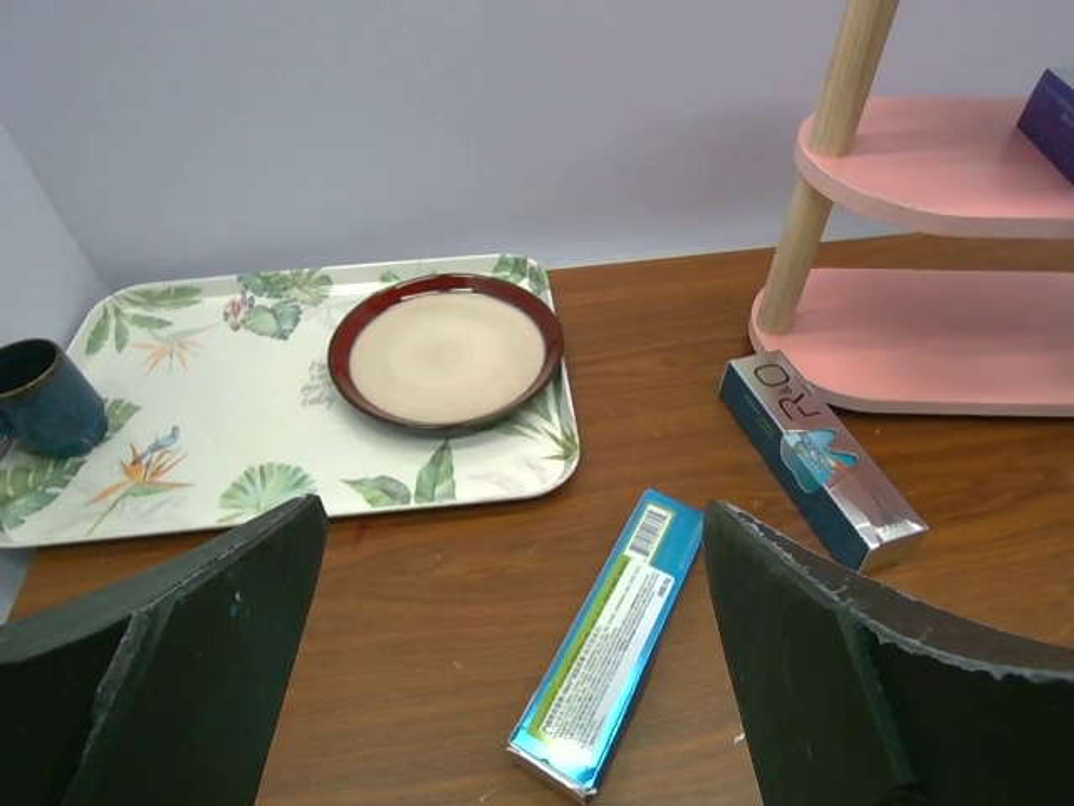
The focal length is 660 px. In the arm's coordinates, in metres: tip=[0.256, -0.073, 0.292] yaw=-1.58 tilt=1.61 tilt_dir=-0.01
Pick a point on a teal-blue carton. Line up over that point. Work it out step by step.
Teal-blue carton: pixel (568, 731)
Going straight down, the gripper lands: below the image
Gap right in the image ≈ 0.014 m
Gap up in the image ≈ 0.032 m
Image right, in the arm's axes = (cos(yaw), sin(yaw)) = (cos(-1.58), sin(-1.58)) = (-0.009, -1.000)
Image up, in the arm's axes = (-sin(yaw), cos(yaw)) = (1.000, -0.009)
Move = gap right × image right + gap up × image up = 0.014 × (-0.009, -1.000) + 0.032 × (1.000, -0.009) = (0.032, -0.014) m
Target = tip + move = (0.256, -0.073) + (0.032, -0.014) = (0.288, -0.087) m
Distance to move = √(0.032² + (-0.014)²) = 0.035 m
Lined up before moving (within 0.02 m)? 0.035 ≥ 0.02, so no
